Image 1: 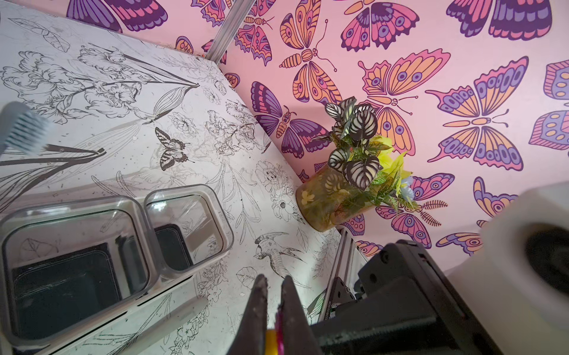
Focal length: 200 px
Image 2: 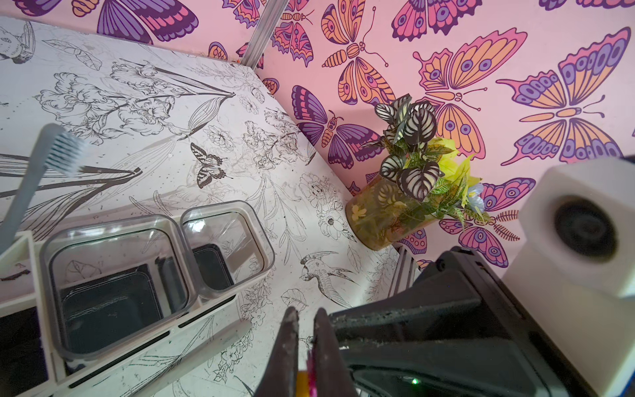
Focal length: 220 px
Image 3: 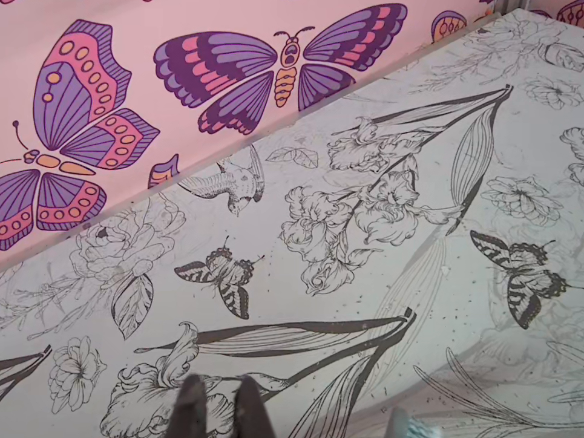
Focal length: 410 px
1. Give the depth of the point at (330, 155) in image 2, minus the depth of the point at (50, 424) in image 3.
36 centimeters
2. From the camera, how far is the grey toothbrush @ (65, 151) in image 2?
11 centimeters
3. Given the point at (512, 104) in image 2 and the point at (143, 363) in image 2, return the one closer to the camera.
The point at (143, 363) in image 2
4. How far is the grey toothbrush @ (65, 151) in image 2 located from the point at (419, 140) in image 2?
43 centimeters
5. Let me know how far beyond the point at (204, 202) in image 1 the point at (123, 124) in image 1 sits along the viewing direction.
10 centimeters
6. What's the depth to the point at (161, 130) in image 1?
38 centimeters
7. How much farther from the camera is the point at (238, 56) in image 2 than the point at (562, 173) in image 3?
24 centimeters
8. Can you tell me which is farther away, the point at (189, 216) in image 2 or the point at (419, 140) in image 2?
The point at (419, 140) in image 2
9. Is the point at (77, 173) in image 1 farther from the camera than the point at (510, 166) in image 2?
No
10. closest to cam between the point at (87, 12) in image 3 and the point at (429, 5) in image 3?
The point at (87, 12) in image 3
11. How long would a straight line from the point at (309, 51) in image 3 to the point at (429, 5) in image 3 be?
21 centimeters
